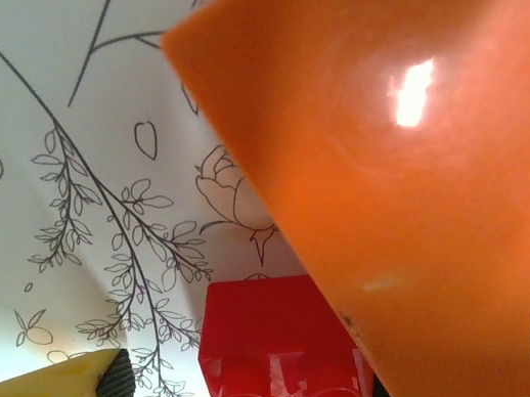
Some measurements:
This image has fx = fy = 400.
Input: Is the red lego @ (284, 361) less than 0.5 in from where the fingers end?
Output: No
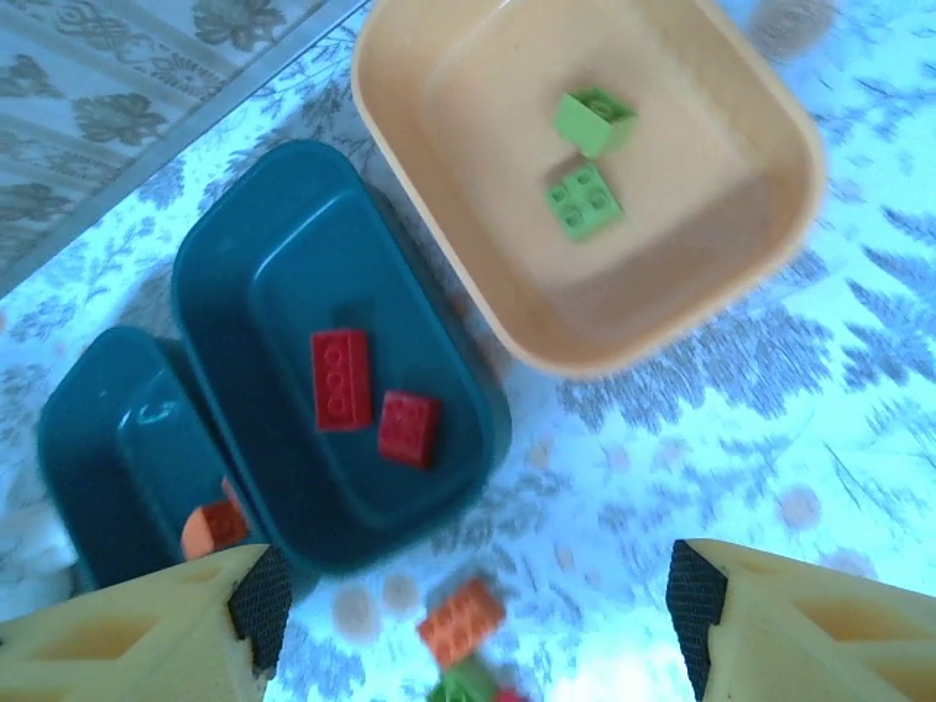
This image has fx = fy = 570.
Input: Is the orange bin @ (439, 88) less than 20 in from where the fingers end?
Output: Yes
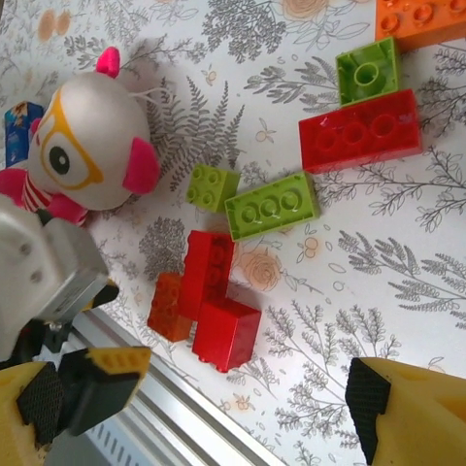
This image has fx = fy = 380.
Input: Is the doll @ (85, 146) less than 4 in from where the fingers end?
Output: No
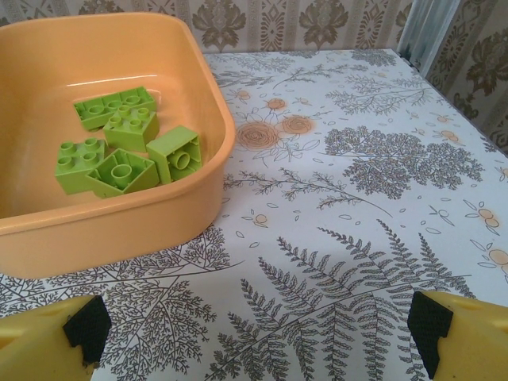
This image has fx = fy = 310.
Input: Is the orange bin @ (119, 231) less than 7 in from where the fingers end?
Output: Yes
